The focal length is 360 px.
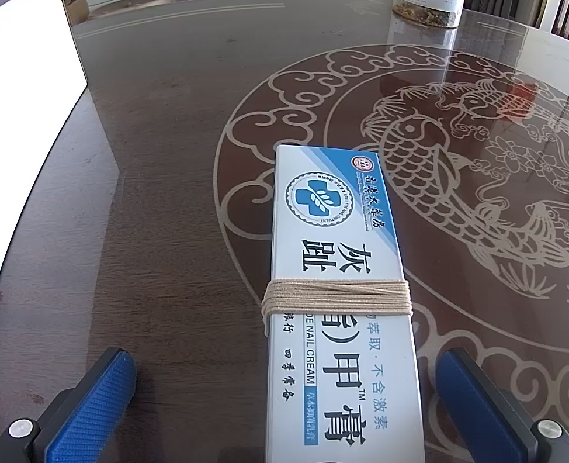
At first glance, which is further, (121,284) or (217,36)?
(217,36)

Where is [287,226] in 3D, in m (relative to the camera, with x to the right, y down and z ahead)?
(0.001, -0.002, 0.113)

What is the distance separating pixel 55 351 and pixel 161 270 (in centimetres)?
5.5

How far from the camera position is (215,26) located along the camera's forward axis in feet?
1.017

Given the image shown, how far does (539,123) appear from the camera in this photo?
0.215 meters

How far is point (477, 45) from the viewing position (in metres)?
0.306

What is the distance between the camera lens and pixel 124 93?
0.746ft

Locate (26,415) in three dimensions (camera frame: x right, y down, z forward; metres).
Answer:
(-0.096, 0.067, 0.095)

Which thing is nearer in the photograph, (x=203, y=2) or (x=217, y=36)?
(x=217, y=36)

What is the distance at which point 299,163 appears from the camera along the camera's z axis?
0.130 meters

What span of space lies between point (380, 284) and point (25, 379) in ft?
0.440

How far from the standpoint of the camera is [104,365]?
8.9cm

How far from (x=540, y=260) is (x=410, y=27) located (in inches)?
11.41

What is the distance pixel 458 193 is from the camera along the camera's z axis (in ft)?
0.535

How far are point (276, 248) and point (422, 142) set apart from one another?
4.93 inches

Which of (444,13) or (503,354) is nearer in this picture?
(503,354)

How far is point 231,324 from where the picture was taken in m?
0.122
